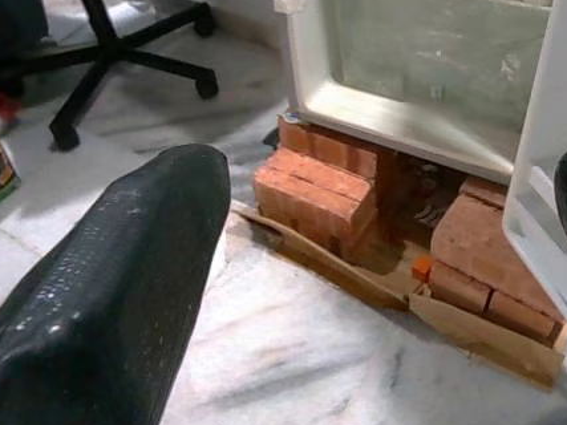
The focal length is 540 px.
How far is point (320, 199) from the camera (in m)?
0.905
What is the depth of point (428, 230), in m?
1.001
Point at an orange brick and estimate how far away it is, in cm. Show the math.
Location: (450, 287)
Edge pixels: (430, 276), (486, 304)
Size in the image = √((486 - 430)² + (304 - 276)²) = 63 px
Real size ≈ 9.1 cm
Distance = focal length × real size / size in the image = 540 × 9.1 / 63 = 78.0 cm
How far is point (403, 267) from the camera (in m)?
0.945
